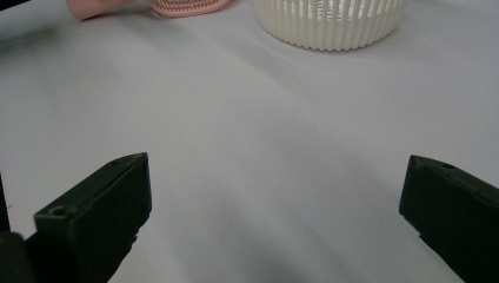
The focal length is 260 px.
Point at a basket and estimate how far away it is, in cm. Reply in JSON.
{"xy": [328, 20], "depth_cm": 20.5}
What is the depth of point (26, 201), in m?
0.178
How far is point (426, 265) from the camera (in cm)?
11.9
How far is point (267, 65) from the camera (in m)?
0.229
